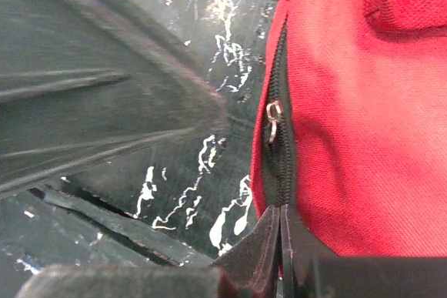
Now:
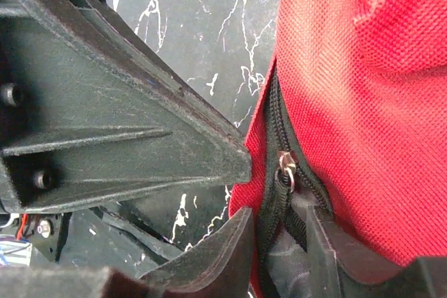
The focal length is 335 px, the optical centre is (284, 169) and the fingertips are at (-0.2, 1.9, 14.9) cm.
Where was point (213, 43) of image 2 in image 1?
[183, 9]
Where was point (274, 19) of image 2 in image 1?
out of view
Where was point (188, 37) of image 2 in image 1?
[152, 0]
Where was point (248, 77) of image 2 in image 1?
[223, 47]
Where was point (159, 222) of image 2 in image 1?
[120, 197]
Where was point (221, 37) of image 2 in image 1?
[193, 3]
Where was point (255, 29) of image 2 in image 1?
out of view
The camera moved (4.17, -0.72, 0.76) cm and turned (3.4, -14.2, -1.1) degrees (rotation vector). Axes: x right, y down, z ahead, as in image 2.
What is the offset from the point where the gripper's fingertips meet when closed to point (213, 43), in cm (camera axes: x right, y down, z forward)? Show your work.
In image 1: (183, 9)
Lens distortion: small
Corrected for the turn = (183, 9) rotated by (-3.4, 14.2, 1.1) degrees = (273, 38)
Shift in x = 273 - 213 = 60 px
Pixels from centre = 273 - 284 = -11 px
Depth = (focal length × move right - pixels from centre × move ahead) / shift = (335 × 4.17 - (-11) × 0.76) / 60 = (1396.95 - (-8.36)) / 60 = 1405.31 / 60 = 23.4 cm
Right of the camera = (x - centre x) × depth / focal length = (213 - 284) × 23.4 / 335 = -5.0 cm
Down from the camera = (y - centre y) × depth / focal length = (43 - 169) × 23.4 / 335 = -8.8 cm
Offset = (right, down, depth) - fingertips = (-5.0, -8.8, 23.4) - (-0.2, 1.9, 14.9) = (-4.8, -10.7, 8.5) cm
Would the fingertips close on that exact spot? no
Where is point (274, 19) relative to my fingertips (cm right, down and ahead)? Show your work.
In image 1: out of view, so can't triangulate
Estimated depth ≈ 21.0 cm
Right of the camera = (x - centre x) × depth / focal length = (274 - 284) × 21.0 / 335 = -0.6 cm
Down from the camera = (y - centre y) × depth / focal length = (19 - 169) × 21.0 / 335 = -9.4 cm
Offset = (right, down, depth) - fingertips = (-0.6, -9.4, 21.0) - (-0.2, 1.9, 14.9) = (-0.4, -11.3, 6.1) cm
Would the fingertips close on that exact spot? no
